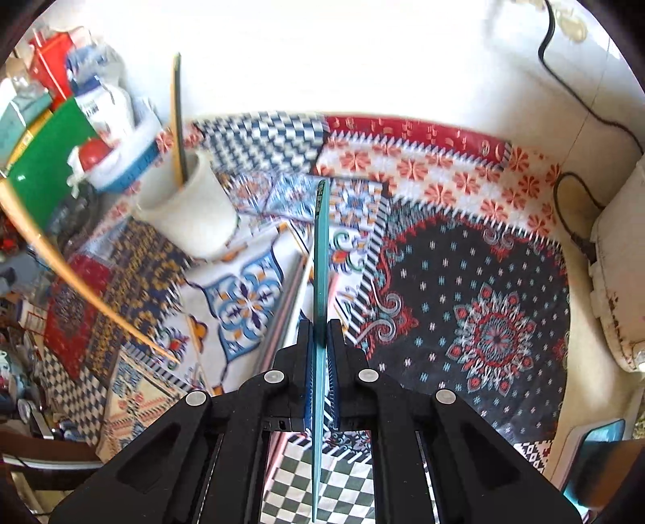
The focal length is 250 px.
Of the spot at pixel (372, 128) and the spot at pixel (341, 250), the camera is farther from the spot at pixel (372, 128).
Of the spot at pixel (211, 98) and the spot at pixel (139, 305), the camera is farther from the spot at pixel (211, 98).
Of the spot at pixel (488, 308) and the spot at pixel (273, 178), the camera is farther from the spot at pixel (273, 178).
The spot at pixel (488, 308) and the spot at pixel (273, 178) sit about 0.288 m from each other.
The vector from the spot at pixel (139, 305) to the spot at pixel (372, 128) has a length of 0.376 m.
The distance between the lens and the spot at pixel (509, 201) is 0.237 m.
The segment joining the spot at pixel (341, 250) and the spot at pixel (509, 201) has a length of 0.230 m.
